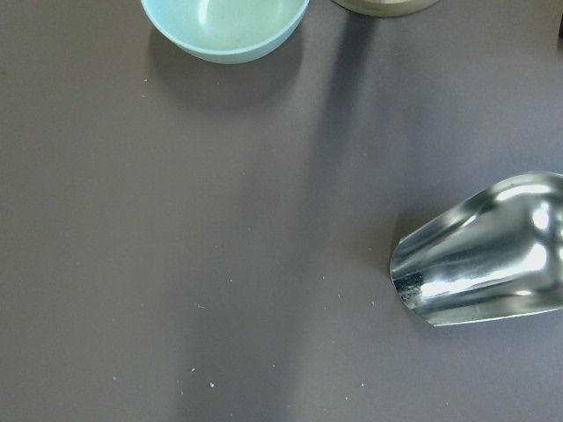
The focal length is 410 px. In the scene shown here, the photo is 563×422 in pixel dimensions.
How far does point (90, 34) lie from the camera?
362 millimetres

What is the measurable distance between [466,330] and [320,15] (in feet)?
0.940

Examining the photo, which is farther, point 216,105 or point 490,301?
point 216,105

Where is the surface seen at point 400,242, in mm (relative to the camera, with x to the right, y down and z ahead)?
(91, 25, 315)

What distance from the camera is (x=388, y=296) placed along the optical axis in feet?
1.056

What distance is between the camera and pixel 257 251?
0.332 m

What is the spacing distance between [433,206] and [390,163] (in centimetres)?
4.9

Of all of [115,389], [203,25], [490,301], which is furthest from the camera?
[203,25]

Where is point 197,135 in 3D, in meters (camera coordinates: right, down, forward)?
(-0.072, -0.063, 0.346)

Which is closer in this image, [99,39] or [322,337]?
[322,337]

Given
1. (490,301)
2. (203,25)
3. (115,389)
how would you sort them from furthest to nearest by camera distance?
(203,25) > (115,389) > (490,301)

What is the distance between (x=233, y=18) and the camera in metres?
0.352

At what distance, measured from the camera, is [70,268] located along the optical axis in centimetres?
34.0

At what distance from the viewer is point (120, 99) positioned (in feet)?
1.160

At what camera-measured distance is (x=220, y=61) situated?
319mm

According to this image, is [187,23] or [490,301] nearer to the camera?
[490,301]

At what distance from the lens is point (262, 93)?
0.347 m

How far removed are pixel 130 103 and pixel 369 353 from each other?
0.288 meters

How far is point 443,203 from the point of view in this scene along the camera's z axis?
32.8 centimetres

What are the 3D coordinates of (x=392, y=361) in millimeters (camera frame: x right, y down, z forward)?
(86, 118, 316)

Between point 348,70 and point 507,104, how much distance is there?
0.132 m

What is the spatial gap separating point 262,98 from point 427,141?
0.142 m

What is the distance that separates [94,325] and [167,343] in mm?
63
